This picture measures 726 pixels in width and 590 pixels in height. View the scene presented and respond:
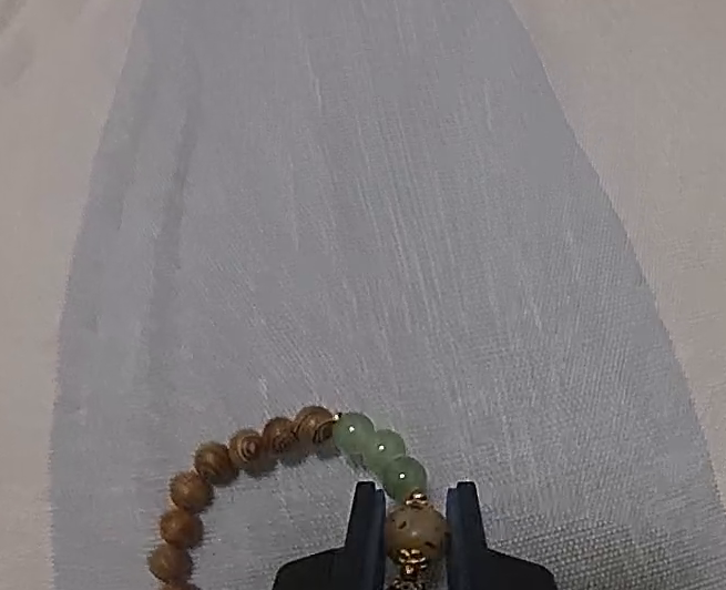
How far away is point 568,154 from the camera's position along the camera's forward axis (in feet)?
0.582

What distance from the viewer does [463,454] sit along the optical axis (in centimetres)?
13.1

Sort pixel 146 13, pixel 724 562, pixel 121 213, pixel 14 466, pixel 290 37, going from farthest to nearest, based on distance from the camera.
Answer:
pixel 146 13, pixel 290 37, pixel 121 213, pixel 14 466, pixel 724 562

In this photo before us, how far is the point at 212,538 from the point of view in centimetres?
12.5

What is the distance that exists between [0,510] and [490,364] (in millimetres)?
114

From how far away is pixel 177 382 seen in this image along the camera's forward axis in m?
0.146

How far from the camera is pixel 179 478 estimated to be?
0.130 m

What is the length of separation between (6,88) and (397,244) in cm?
18.0

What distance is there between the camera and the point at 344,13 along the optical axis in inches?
9.13

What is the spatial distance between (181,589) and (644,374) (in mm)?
105

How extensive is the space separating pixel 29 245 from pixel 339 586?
140 mm

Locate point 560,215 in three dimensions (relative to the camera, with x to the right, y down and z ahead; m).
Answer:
(0.049, -0.020, 0.165)

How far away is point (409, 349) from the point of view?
0.146m

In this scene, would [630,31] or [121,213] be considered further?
[630,31]

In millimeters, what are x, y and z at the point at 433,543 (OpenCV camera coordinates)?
(12, 42, 109)

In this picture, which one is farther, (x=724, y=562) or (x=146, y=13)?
(x=146, y=13)

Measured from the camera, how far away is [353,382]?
14.3cm

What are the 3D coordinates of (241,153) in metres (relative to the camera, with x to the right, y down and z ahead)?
(-0.035, -0.040, 0.189)

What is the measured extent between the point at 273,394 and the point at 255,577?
3.9 cm

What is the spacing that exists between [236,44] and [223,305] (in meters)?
0.114

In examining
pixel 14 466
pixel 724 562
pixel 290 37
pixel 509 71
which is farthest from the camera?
pixel 290 37

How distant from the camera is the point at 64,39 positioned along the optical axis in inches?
9.87

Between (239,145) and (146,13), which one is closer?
(239,145)
